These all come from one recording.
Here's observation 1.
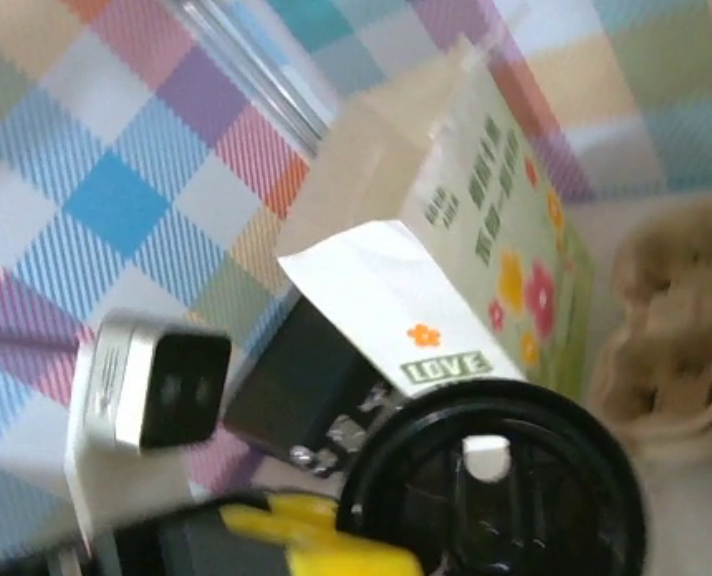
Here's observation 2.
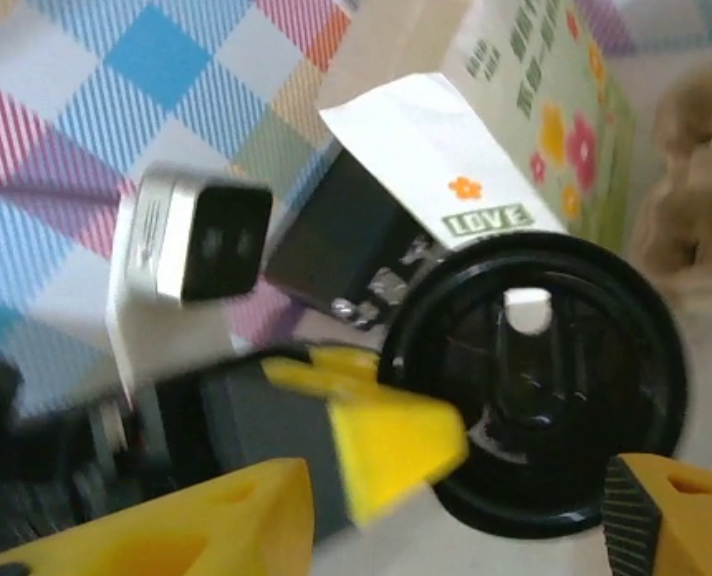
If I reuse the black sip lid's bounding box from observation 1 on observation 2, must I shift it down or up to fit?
Up.
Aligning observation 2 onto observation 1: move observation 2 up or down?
Down.
